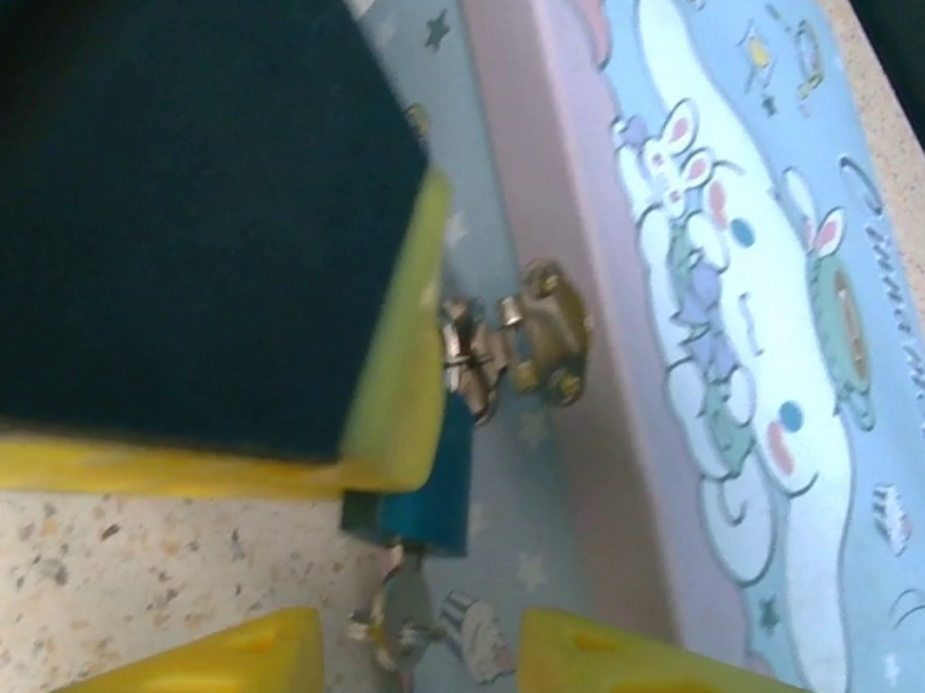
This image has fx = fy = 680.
Input: The padlock at (434, 514) relative to the end effector axis, up/down, as seen from the wrist camera in mm?
Output: 13 mm up relative to the gripper axis.
Input: So how far away from us is the padlock at (434, 514) in this picture in mm?
Output: 97 mm.
Input: I need to line up with the small metal key at (405, 634). How far sideways in mm?
Output: Around 2 mm left.
Input: Measure the sideways offset of the padlock at (434, 514) from the jaws. Use mm.
Output: 2 mm right to line up with the padlock at (434, 514).
